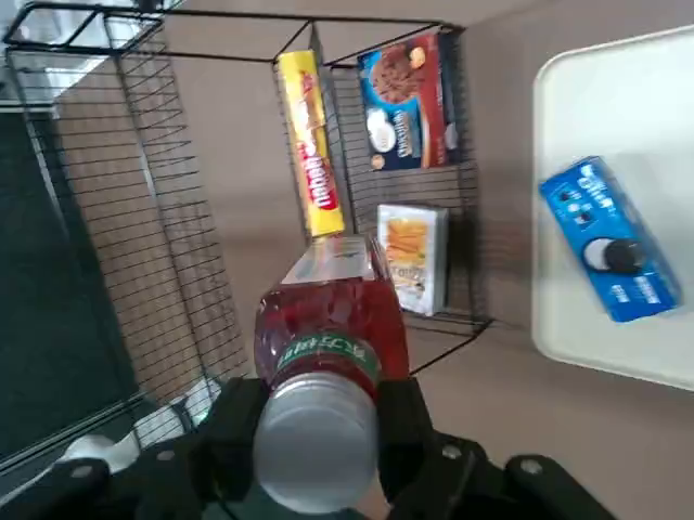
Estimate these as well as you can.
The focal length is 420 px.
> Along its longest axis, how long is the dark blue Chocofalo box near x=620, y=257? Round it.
18 cm
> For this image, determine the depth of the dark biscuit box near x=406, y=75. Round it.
53 cm
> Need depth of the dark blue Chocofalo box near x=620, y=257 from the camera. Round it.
43 cm
